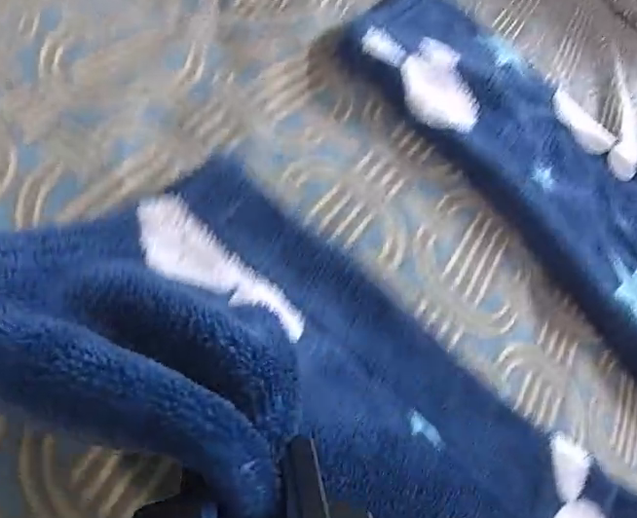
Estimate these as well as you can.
Prompt: how far is point (153, 96) from point (248, 159) in real life
A rough figure will do. Tell me briefly.
Response: I'd say 2 inches.

Prompt: What is the distance between the camera and point (581, 166)? A rough figure will do. Tell me briefly.
Response: About 16 inches.

Prompt: What's the range from the camera to point (268, 16)? A rough figure will do. Tell me briefly.
Response: Roughly 13 inches.

Prompt: So how far away from us is point (202, 104) in this picture? A rough figure will do. Tell me briefly.
Response: That's 10 inches.

Prompt: How far into the scene is point (248, 159), counting from the camera? A rough figure will do. Tell me briefly.
Response: Somewhere near 10 inches.

Prompt: Kindly provide the distance between point (581, 166) and point (202, 104). A rough figure will do. Tell me briefly.
Response: Just about 11 inches.

Prompt: Please compare point (68, 366) and point (616, 216) and say which is nearer to the camera. Tell me briefly.
Response: Should be point (68, 366).

